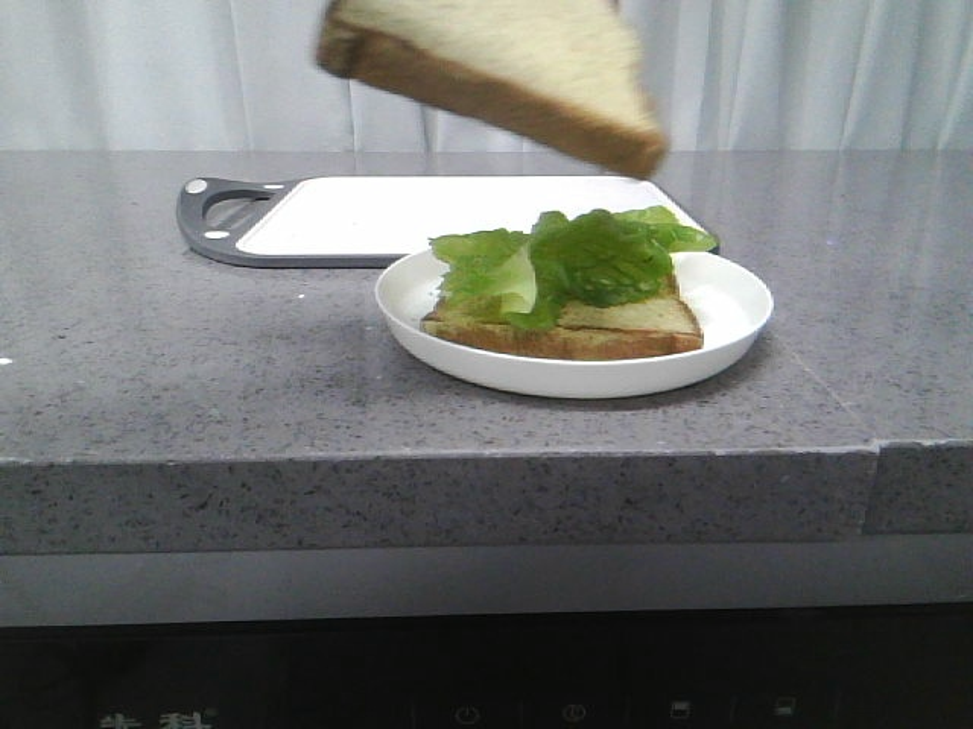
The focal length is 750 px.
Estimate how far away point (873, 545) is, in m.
0.307
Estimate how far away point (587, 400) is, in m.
0.283
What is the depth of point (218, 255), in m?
0.462
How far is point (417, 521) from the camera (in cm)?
27.1
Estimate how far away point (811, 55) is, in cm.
85.6
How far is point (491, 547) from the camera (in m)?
0.302
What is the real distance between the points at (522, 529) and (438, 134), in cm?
66.6
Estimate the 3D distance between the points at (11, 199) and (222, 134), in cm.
25.8
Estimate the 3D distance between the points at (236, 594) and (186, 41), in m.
0.720
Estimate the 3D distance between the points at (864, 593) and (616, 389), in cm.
14.6
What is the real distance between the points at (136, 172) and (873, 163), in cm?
84.6
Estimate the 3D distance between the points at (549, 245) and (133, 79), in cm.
68.8
